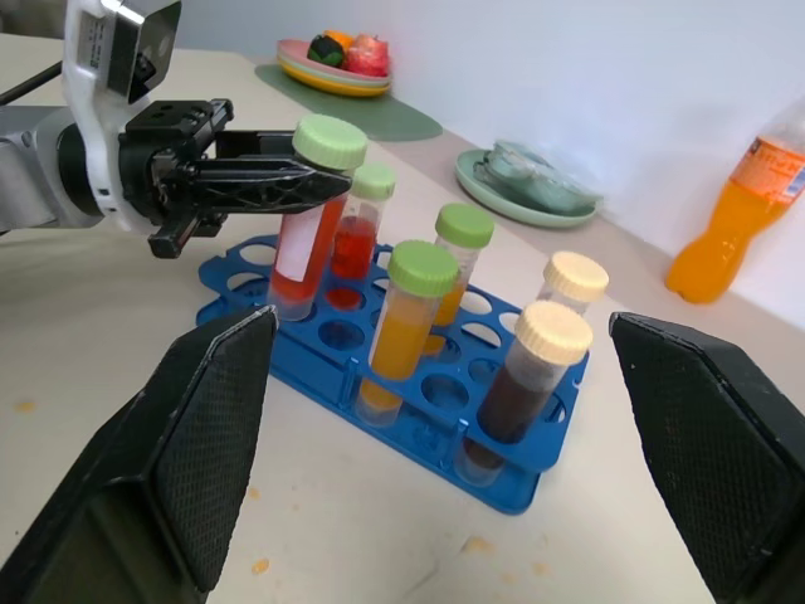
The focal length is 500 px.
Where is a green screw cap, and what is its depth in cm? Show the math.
Position in the image: (328, 141)
Edge pixels: (295, 131), (365, 154)
Span in the image = √((365 - 295)² + (154 - 131)²) = 74 px
Physical span ≈ 3.7 cm
Depth = focal length · physical span / span in the image = 500 · 3.7 / 74 = 25.0 cm
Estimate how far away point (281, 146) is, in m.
0.276
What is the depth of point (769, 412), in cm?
6.4
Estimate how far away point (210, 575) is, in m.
0.069
